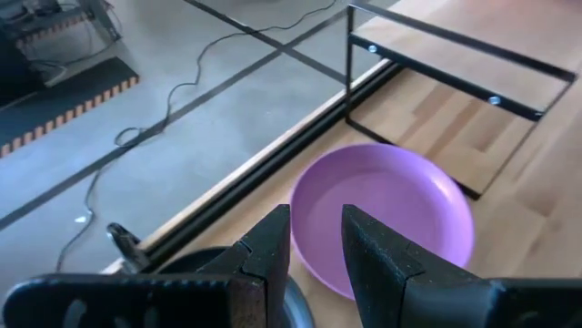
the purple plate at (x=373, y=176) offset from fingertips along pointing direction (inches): 10
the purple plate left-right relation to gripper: right
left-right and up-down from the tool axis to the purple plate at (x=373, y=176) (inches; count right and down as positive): 4, 3
